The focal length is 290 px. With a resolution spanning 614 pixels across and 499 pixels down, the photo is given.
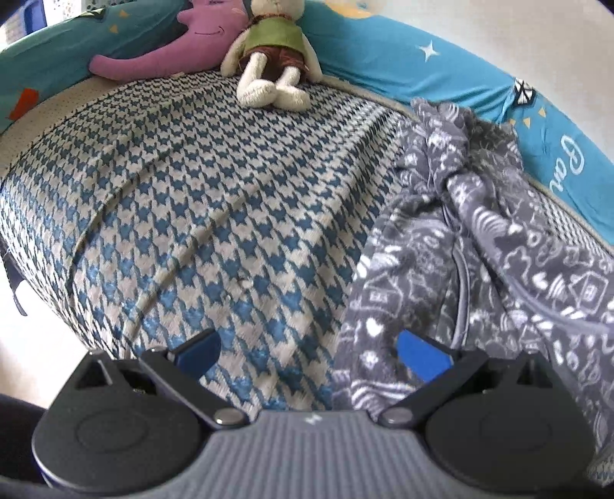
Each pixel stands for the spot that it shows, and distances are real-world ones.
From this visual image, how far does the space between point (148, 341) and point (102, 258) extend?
0.077 metres

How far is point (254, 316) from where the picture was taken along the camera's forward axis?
0.175 m

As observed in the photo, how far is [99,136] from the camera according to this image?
0.779 feet

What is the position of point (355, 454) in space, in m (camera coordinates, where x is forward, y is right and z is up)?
(0.049, 0.009, -0.039)

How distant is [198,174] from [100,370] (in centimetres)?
20.9

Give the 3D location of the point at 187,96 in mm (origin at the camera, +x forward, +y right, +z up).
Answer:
(314, -171, 229)

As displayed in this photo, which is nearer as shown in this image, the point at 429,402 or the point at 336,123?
the point at 429,402

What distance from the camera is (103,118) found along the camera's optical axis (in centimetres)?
25.8

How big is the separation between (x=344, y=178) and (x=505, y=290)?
178mm

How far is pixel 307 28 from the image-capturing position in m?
0.427

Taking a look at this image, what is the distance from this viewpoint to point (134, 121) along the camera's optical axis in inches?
10.06

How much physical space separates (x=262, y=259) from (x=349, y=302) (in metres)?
0.067

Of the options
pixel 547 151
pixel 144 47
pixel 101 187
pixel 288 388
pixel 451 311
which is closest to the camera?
pixel 288 388

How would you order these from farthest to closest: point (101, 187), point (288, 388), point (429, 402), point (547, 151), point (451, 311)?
1. point (547, 151)
2. point (101, 187)
3. point (451, 311)
4. point (288, 388)
5. point (429, 402)

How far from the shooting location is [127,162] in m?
0.228

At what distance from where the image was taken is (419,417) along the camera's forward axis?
0.059 meters

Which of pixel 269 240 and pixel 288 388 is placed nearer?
pixel 288 388

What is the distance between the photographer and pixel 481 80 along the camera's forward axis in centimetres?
38.1

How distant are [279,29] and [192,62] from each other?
159 millimetres

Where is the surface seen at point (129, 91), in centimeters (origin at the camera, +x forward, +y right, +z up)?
(32.0, -28.8, 27.3)

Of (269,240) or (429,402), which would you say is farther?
(269,240)

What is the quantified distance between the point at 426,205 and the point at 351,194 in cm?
7.9

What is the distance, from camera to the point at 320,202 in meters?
0.243
